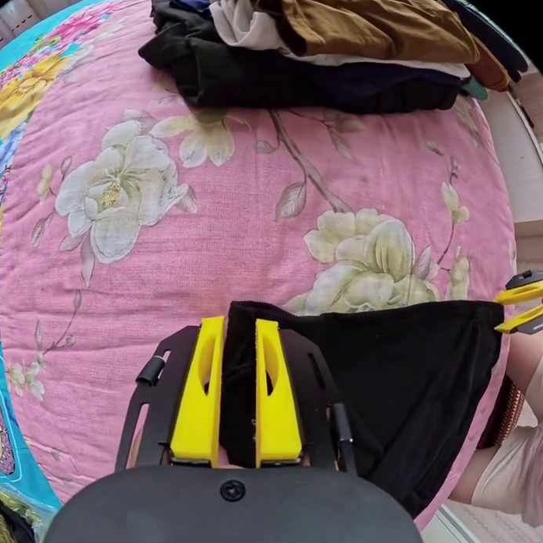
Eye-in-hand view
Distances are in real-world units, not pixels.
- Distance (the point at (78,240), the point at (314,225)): 0.25 m
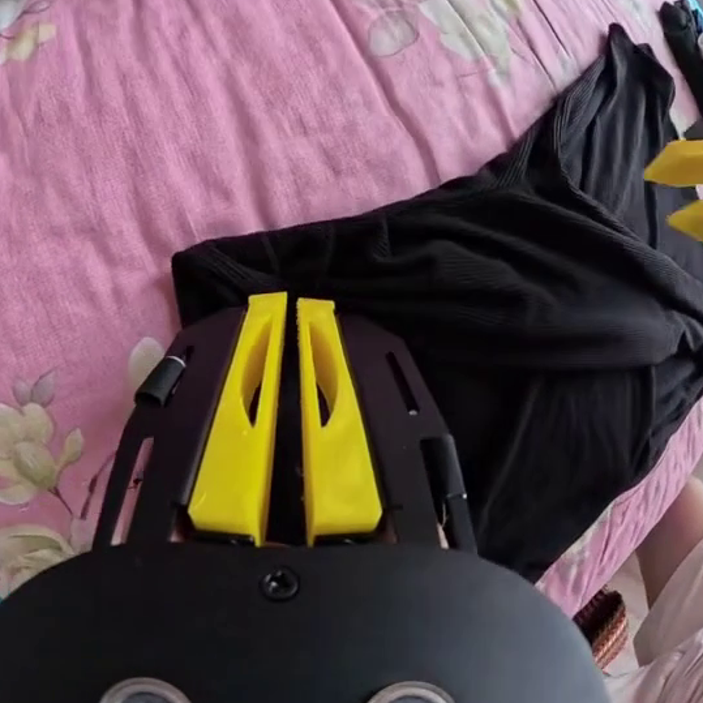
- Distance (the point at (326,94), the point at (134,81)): 0.13 m
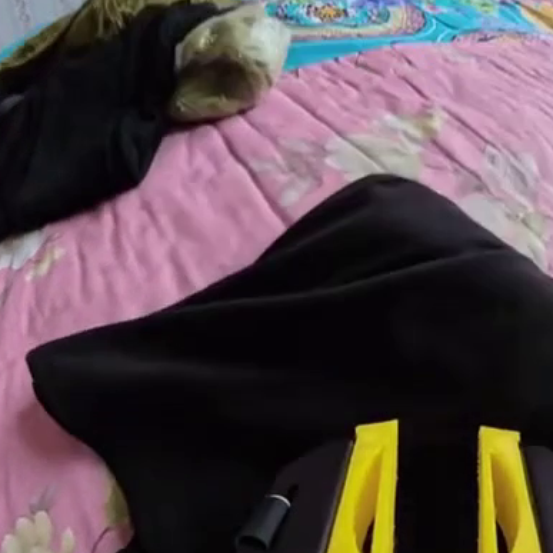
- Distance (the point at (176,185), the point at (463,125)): 0.34 m
